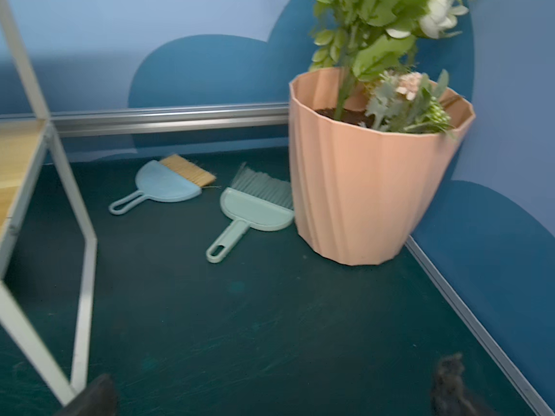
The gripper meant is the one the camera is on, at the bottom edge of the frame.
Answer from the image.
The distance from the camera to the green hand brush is 49.5cm.
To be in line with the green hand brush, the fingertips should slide 2.0cm to the left.
